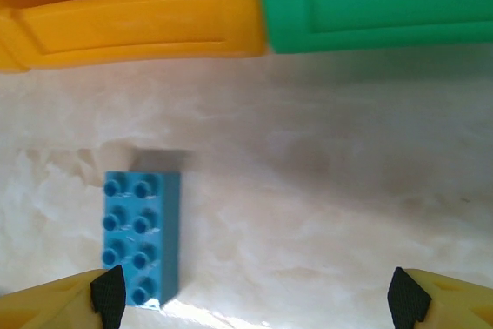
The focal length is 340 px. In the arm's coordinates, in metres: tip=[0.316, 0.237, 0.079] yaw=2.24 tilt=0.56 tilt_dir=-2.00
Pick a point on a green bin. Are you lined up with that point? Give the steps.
Green bin: pixel (392, 6)
Going straight down, the gripper lands at: (294, 239)
Gap right in the picture: about 0.040 m
Gap up in the picture: about 0.087 m
Picture right, in the arm's axes = (cos(yaw), sin(yaw)) = (cos(2.24), sin(2.24)) = (-0.620, 0.784)
Picture up, in the arm's axes = (-sin(yaw), cos(yaw)) = (-0.784, -0.620)
Move = gap right * picture right + gap up * picture up = 0.040 * (-0.620, 0.784) + 0.087 * (-0.784, -0.620) = (-0.093, -0.023) m
Goal = tip + move = (0.316, 0.237) + (-0.093, -0.023) = (0.223, 0.214) m
Distance to move = sqrt((-0.093)^2 + (-0.023)^2) = 0.096 m
Lined up (within 0.02 m)? 0.096 >= 0.02, so no
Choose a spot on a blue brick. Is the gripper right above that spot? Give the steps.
Blue brick: pixel (142, 237)
Going straight down, the gripper lands at: (294, 239)
Gap right in the picture: about -0.069 m
Gap up in the picture: about 0.002 m
Picture right, in the arm's axes = (cos(yaw), sin(yaw)) = (cos(2.24), sin(2.24)) = (-0.620, 0.784)
Picture up, in the arm's axes = (-sin(yaw), cos(yaw)) = (-0.784, -0.620)
Move = gap right * picture right + gap up * picture up = -0.069 * (-0.620, 0.784) + 0.002 * (-0.784, -0.620) = (0.041, -0.055) m
Goal = tip + move = (0.316, 0.237) + (0.041, -0.055) = (0.357, 0.182) m
Distance to move = sqrt(0.041^2 + (-0.055)^2) = 0.069 m
Lined up (within 0.02 m)? 0.069 >= 0.02, so no
